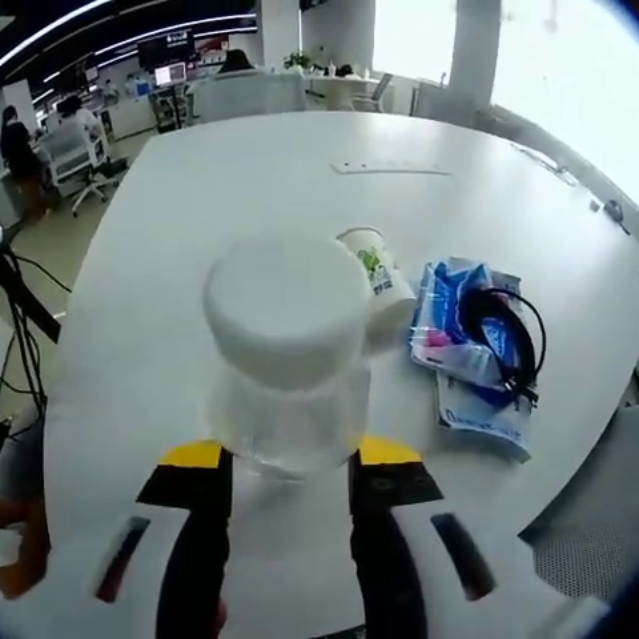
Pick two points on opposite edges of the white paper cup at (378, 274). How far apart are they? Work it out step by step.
True size ≈ 9.9 cm
Opposite edges: (362, 227), (398, 332)
Apparent size = √((398 - 362)² + (332 - 227)²) = 111 px
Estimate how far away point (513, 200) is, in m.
0.454
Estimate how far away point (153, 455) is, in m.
0.181
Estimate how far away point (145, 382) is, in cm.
22.0
